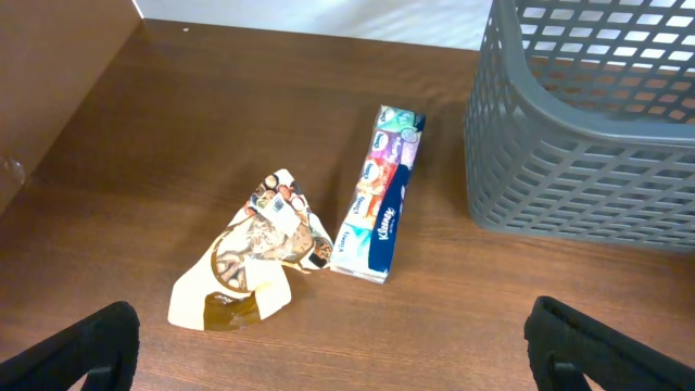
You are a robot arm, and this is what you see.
is the tissue pack thinner than 20 cm across
(Y/N) -> Y
The crumpled snack packet at (255, 250) and the tissue pack at (379, 196): distance in cm? Number only. -> 17.3
